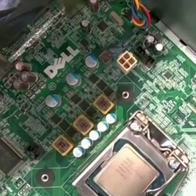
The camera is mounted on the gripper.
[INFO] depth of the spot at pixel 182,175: 18 cm
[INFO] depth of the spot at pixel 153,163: 18 cm
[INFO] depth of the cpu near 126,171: 17 cm
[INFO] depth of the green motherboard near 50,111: 19 cm
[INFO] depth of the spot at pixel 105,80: 19 cm
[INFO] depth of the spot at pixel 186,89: 18 cm
